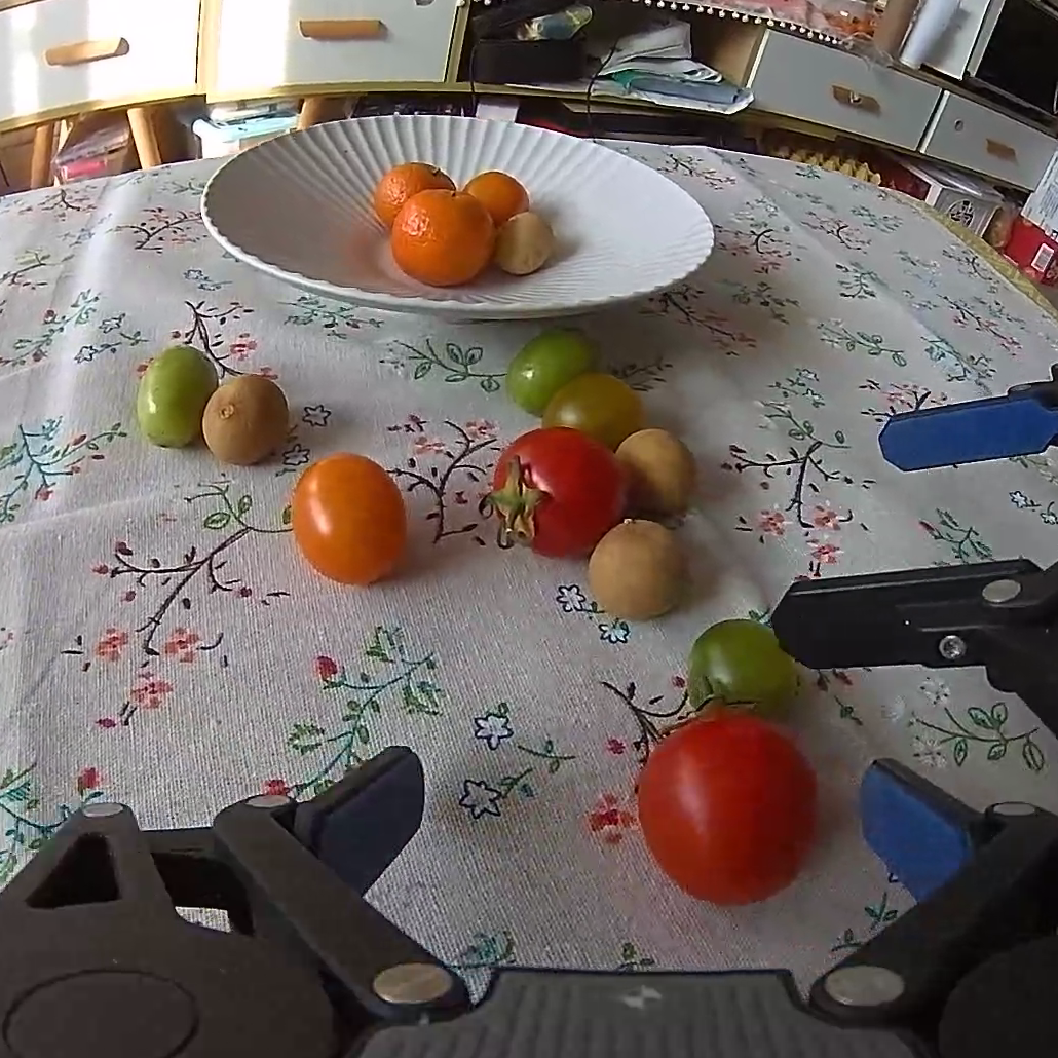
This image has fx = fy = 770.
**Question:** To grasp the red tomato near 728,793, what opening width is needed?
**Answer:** 3.6 cm.

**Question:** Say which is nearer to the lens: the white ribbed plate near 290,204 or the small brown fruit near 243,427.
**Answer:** The small brown fruit.

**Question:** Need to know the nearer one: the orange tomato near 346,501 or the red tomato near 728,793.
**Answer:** The red tomato.

